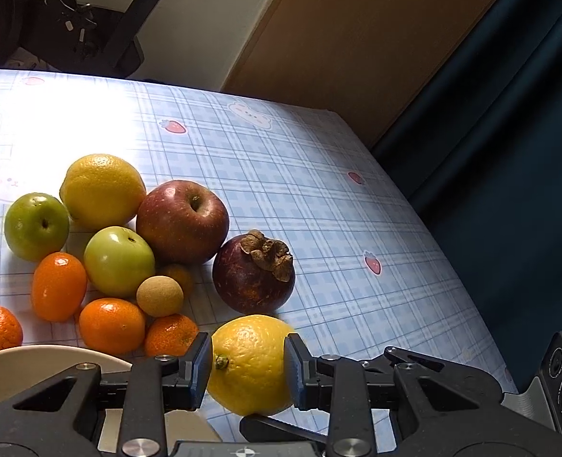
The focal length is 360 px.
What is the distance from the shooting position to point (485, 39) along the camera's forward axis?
0.510 meters

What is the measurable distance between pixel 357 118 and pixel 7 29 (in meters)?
1.002

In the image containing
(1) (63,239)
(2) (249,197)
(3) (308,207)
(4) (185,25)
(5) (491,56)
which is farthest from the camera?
(4) (185,25)

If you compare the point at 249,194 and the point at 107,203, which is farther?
the point at 249,194

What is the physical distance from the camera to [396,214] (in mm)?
510

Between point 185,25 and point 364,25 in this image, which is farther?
point 185,25

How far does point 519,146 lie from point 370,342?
439 millimetres

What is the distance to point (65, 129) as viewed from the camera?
29.2 centimetres

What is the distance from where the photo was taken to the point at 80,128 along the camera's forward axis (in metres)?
0.305

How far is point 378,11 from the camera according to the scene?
20.48 inches

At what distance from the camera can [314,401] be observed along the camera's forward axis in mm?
103

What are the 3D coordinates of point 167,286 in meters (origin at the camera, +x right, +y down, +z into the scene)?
(-0.067, 0.034, 0.202)

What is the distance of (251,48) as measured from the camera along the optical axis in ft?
1.877

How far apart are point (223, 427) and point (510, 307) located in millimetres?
482

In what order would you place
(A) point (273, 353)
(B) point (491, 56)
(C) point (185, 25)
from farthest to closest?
(C) point (185, 25) → (B) point (491, 56) → (A) point (273, 353)

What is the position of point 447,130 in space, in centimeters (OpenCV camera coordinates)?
(31.4, -18.7, 60.6)

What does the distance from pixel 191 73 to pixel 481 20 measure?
990 mm

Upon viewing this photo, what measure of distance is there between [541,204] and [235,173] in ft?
1.527

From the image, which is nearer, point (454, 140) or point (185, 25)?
point (454, 140)

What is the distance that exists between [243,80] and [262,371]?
574 mm

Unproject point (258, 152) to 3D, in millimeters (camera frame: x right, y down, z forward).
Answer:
(-26, -91, 424)

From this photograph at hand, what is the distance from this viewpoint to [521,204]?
0.484m

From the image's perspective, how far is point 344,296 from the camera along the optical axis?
13.45 inches
